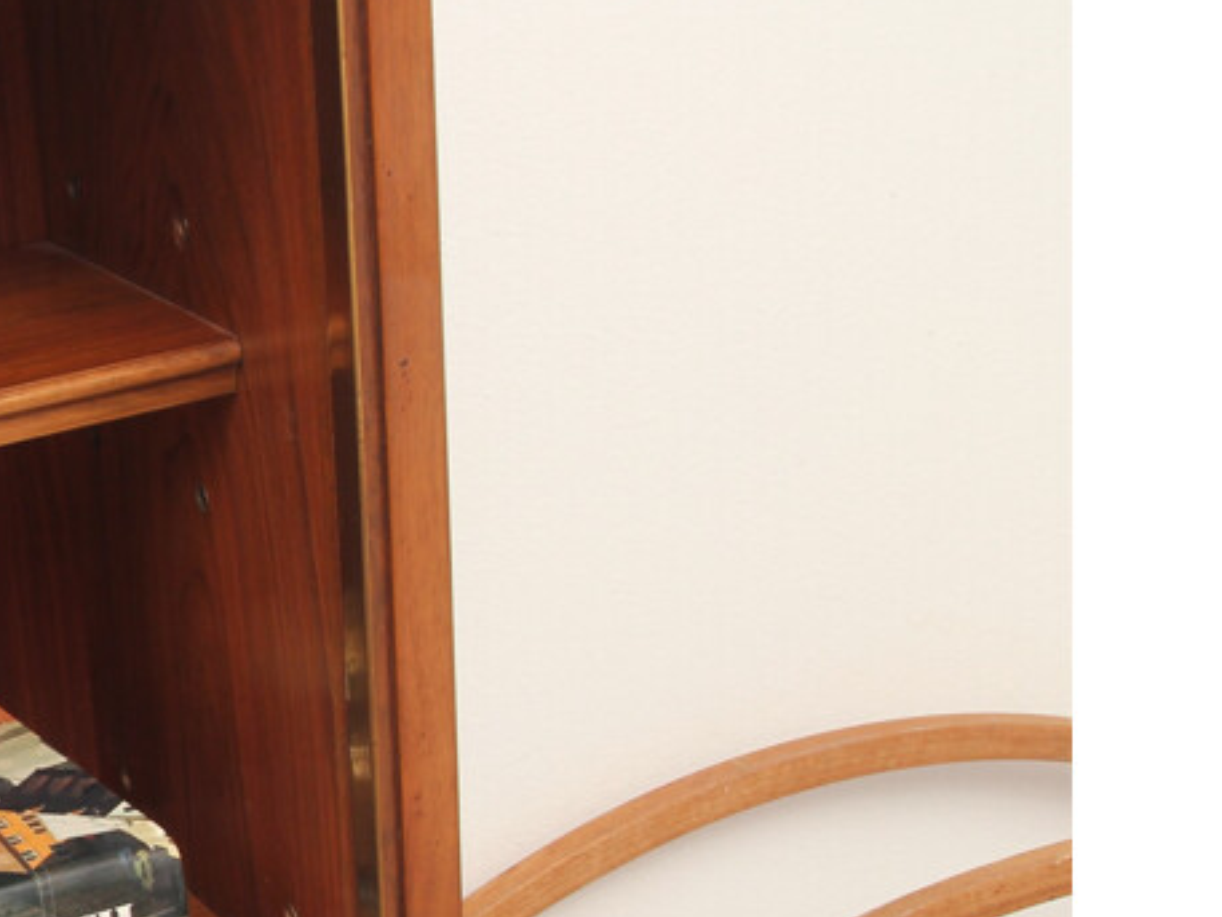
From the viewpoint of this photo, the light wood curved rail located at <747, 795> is 155.4 centimetres away.
